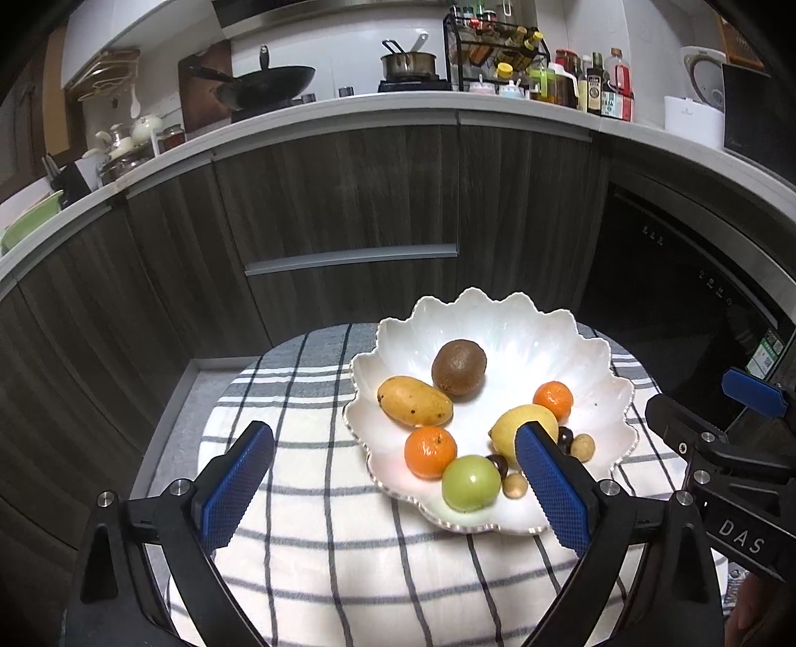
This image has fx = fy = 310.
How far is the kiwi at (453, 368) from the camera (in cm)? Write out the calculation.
Physical size ≈ 5.7 cm
Edge pixels: (433, 363), (484, 376)
Size in pixels = √((484 − 433)² + (376 − 363)²) = 53 px
Distance from the camera = focal length × physical size ÷ size in pixels = 310 × 5.7 ÷ 53 = 33.3 cm
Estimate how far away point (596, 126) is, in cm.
48.6
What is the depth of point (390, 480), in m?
0.22
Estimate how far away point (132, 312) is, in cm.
68.5
